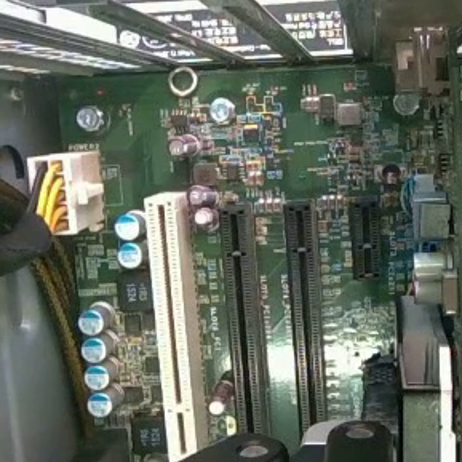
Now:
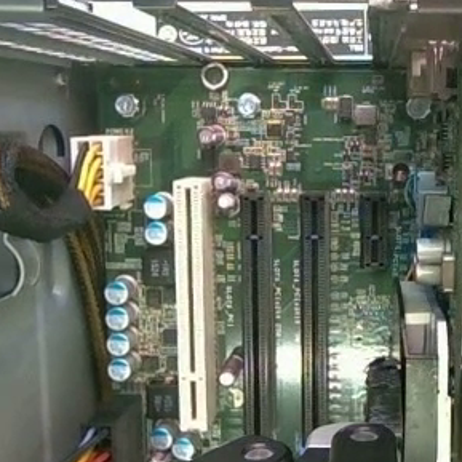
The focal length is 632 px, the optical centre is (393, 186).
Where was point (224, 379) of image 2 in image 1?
[214, 408]
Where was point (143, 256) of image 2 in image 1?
[118, 280]
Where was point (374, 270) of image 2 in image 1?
[369, 281]
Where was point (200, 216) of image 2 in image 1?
[176, 234]
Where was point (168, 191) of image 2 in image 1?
[140, 209]
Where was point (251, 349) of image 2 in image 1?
[241, 373]
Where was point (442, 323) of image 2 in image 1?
[444, 348]
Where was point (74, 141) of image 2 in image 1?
[31, 161]
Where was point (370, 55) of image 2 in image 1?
[350, 48]
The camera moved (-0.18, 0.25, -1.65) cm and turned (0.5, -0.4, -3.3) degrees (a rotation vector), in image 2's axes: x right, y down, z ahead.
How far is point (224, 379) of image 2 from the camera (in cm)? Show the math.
In image 1: (214, 408)
Lens distortion: small
With the camera's turn undone = (214, 408) rotated by (-0.5, 0.4, 3.3) degrees = (206, 403)
Disparity in y = 403 − 379 = 24 px
Pixels from centre = 403 − 186 = 217 px
Depth = (focal length × move down − pixels from centre × move ahead) ÷ disparity = (632 × 0.25 − 217 × (-1.65)) ÷ 24 = (158 − (-358.05)) ÷ 24 = 516.05 ÷ 24 = 21.5 cm
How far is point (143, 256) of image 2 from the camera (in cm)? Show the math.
In image 1: (118, 280)
Lens distortion: small
With the camera's turn undone = (118, 280) rotated by (-0.5, 0.4, 3.3) degrees = (118, 270)
Disparity in x = 118 − 143 = -25 px
Pixels from centre = 118 − 393 = -275 px
Depth = (focal length × move right − pixels from centre × move ahead) ÷ disparity = (632 × (-0.18) − (-275) × (-1.65)) ÷ (-25) = (-113.76 − 453.75) ÷ (-25) = -567.51 ÷ (-25) = 22.7 cm
